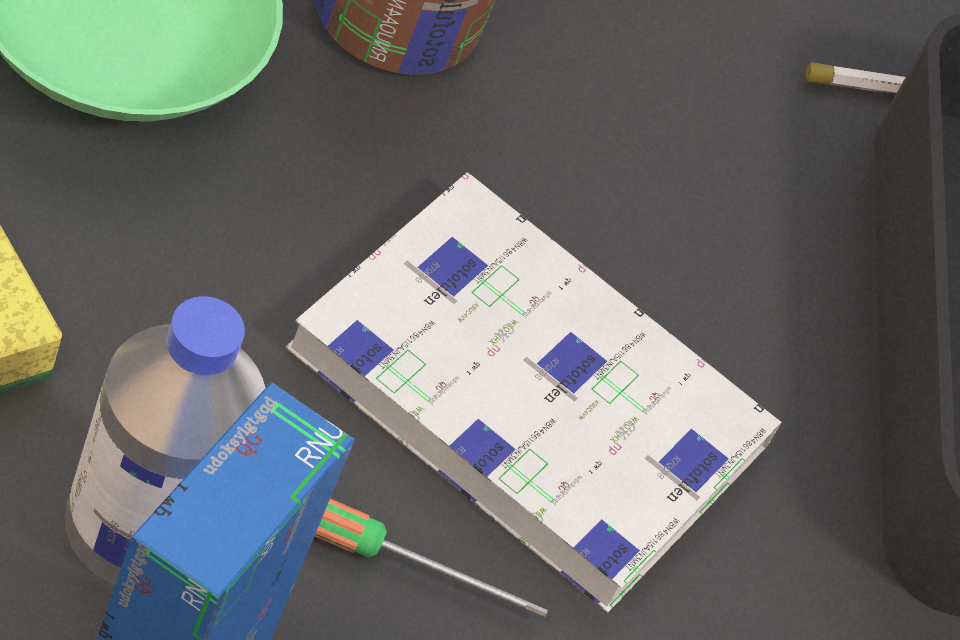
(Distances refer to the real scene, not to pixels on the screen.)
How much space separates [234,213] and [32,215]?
9.8 cm

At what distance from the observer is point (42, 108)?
5.106 ft

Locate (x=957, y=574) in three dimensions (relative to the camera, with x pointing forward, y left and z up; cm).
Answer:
(149.7, -22.0, -11.7)

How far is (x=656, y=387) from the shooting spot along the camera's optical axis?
1527mm

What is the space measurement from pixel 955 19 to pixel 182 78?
0.393 meters

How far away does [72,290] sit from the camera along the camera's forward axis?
1.499m

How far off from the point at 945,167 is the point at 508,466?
343mm

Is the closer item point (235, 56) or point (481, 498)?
point (481, 498)

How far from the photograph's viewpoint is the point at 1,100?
61.13 inches

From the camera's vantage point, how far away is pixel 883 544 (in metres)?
1.536

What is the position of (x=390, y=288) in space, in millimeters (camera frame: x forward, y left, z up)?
(1519, 42, 15)

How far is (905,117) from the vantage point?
5.388ft

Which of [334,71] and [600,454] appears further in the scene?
[334,71]

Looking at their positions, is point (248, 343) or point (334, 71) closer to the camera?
point (248, 343)

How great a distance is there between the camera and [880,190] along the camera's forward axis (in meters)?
1.659

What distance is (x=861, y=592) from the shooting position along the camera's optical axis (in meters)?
1.517

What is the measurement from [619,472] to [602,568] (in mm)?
54
